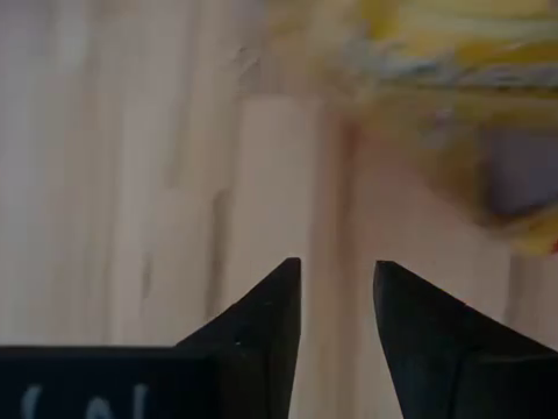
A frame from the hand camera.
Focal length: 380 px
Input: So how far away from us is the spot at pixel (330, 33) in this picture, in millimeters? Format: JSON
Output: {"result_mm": 184}
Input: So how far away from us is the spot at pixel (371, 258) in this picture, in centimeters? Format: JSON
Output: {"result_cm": 18}
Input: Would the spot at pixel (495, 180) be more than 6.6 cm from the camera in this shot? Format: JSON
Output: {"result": true}
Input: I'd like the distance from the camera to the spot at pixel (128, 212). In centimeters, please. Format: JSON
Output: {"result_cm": 21}
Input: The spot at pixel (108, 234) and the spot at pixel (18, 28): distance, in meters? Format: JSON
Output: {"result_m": 0.13}
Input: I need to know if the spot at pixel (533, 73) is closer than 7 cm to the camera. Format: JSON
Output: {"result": false}
